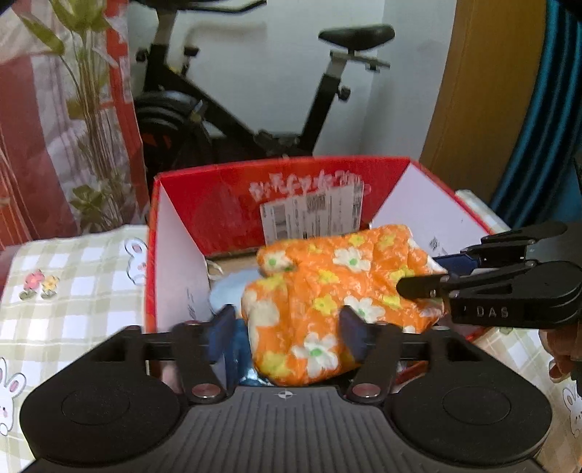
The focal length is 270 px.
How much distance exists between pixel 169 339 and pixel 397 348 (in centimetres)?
8.0

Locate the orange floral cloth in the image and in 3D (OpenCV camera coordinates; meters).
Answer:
[320, 302], at (0.024, 0.040, 0.188)

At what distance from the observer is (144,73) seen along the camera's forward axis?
0.696 m

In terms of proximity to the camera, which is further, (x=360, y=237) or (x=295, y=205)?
(x=295, y=205)

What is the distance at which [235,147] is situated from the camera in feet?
2.986

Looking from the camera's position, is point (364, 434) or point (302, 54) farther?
point (302, 54)

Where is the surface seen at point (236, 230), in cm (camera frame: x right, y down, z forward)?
(-5.6, -1.6, 30.0)

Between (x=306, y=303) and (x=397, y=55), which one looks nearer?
(x=306, y=303)

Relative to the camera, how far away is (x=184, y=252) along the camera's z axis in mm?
238

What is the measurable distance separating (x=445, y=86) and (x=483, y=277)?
63.7cm

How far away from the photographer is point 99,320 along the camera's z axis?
9.68 inches

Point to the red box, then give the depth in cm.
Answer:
(276,175), 27.2 cm

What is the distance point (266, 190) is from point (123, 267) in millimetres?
207

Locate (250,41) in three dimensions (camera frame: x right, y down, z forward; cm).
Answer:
(-14.6, -81.0, 85.5)

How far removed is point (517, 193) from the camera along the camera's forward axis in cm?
63.6

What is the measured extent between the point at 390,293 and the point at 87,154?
675 mm

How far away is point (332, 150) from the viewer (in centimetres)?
123.8

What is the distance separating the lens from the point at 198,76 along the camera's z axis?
3.063ft

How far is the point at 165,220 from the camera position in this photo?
213mm
